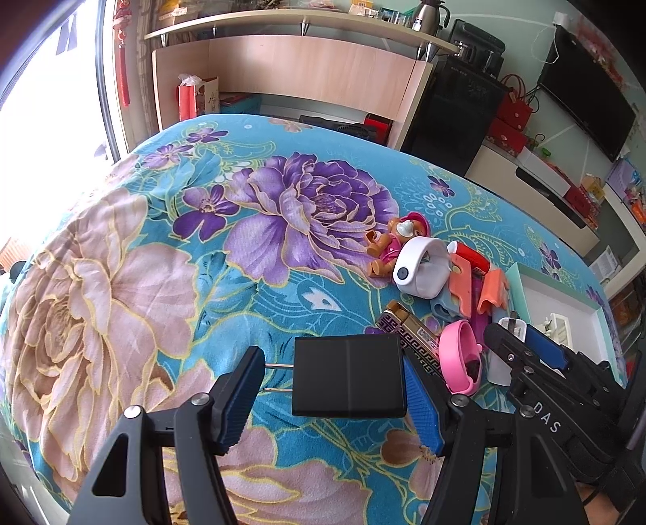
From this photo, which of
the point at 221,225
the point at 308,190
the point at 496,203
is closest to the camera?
the point at 221,225

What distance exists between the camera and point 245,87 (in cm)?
107.8

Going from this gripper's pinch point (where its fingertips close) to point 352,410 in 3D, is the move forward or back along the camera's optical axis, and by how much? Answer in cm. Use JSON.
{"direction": "back", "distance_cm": 3.5}

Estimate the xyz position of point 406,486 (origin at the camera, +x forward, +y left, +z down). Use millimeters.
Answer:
(118, -52, 134)

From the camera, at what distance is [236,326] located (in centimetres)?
16.1

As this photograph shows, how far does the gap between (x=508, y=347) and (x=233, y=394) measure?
6.51 inches

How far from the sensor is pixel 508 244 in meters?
0.286

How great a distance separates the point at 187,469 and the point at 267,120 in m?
0.459

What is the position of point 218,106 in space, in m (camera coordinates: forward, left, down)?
(1.007, 0.602, -0.985)

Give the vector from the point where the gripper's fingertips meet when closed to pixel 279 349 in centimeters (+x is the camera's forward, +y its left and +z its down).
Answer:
(2.9, 3.2, 0.8)

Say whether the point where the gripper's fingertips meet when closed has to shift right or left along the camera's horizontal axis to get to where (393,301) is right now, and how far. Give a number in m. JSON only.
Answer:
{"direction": "right", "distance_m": 0.048}

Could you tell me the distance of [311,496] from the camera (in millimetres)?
108

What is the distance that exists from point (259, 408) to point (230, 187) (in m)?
0.216

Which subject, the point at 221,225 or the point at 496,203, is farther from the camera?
the point at 496,203

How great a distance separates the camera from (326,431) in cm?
13.3

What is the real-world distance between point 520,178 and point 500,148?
0.696 ft

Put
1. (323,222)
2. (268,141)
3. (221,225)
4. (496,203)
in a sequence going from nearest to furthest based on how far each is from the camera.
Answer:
1. (221,225)
2. (323,222)
3. (268,141)
4. (496,203)

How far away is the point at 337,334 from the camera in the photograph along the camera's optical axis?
173 mm

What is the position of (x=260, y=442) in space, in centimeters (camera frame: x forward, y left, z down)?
(12.3, 4.0, 9.4)

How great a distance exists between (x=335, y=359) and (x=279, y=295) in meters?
0.088

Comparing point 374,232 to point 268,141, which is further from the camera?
point 268,141

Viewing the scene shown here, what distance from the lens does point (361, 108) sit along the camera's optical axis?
1.109 meters

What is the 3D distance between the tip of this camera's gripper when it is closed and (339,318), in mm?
51

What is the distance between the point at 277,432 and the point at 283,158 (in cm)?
30.3

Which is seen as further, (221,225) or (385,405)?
(221,225)

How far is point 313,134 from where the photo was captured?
0.345m

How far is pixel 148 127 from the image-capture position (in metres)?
0.898
